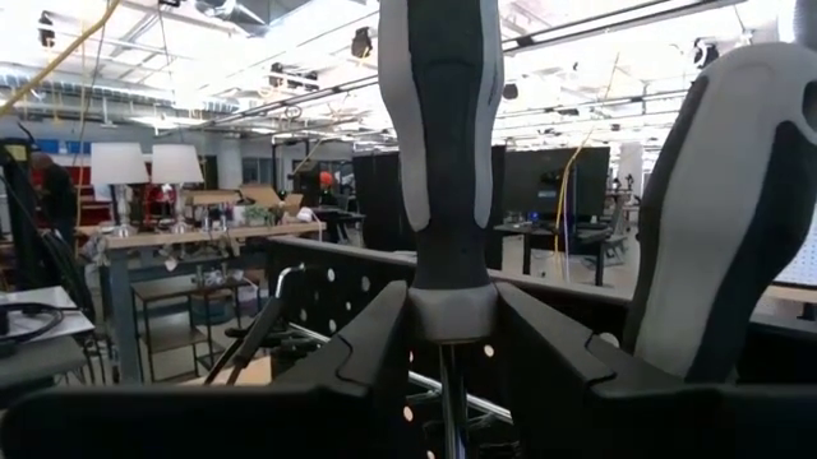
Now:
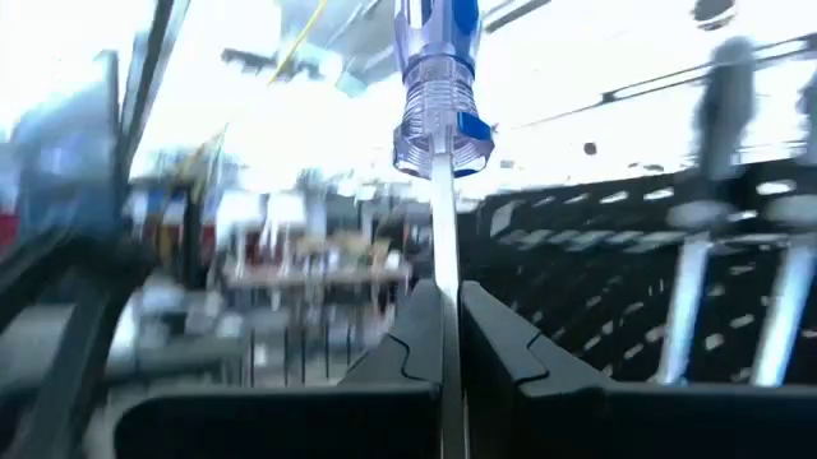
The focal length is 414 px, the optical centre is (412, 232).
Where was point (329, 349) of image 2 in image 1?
[241, 313]
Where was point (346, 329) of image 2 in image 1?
[256, 289]
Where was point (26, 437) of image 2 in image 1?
out of view
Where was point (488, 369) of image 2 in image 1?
on the gripper
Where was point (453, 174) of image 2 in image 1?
moved
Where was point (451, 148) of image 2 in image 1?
moved
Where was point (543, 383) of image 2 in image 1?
on the gripper
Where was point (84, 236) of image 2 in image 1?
out of view
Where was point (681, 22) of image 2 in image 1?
out of view
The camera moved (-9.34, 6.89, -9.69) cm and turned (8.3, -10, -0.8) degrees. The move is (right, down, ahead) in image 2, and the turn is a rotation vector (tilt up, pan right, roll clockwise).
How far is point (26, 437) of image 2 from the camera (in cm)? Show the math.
In image 1: out of view, so can't triangulate
Depth ≈ 42.6 cm
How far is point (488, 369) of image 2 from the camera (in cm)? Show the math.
In image 1: it moves with the camera, so can't triangulate
Depth ≈ 7.6 cm
